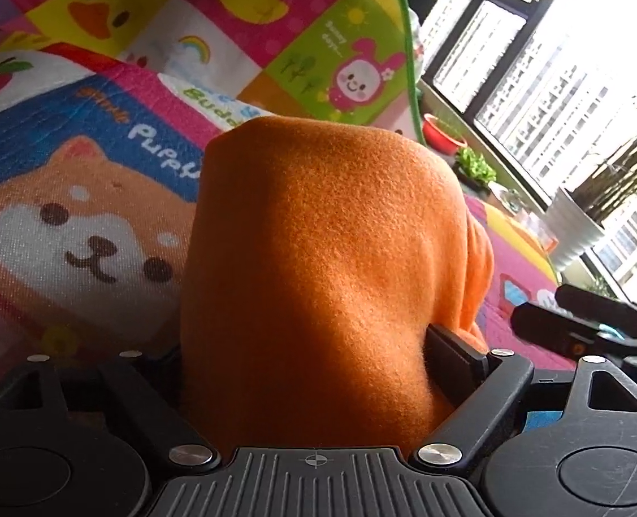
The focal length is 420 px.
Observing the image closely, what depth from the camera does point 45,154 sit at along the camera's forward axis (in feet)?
0.678

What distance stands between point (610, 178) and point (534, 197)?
0.728 metres

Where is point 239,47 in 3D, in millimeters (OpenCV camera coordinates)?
(-110, -294, 531)

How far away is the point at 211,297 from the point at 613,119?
8.587 feet

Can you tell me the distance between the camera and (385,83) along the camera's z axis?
2.014ft

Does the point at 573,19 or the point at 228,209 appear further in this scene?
the point at 573,19

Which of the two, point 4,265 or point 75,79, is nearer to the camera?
point 4,265

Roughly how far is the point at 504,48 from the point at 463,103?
0.535 metres

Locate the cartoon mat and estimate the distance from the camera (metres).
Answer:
[31, 208], 0.179 metres

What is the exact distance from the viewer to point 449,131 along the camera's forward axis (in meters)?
2.621

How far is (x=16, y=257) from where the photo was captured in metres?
0.159

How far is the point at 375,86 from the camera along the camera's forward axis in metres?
0.614

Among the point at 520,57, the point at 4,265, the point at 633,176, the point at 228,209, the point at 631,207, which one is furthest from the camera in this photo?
the point at 520,57

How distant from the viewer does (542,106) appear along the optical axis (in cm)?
230.8

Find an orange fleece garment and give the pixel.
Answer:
(330,264)

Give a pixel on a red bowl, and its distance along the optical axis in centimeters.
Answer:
(444, 140), 245.4 centimeters

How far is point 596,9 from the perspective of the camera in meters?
1.844

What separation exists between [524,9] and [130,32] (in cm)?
278.5

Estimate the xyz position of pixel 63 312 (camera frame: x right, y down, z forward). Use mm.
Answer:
(-112, 26, 161)

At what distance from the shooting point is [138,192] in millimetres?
233
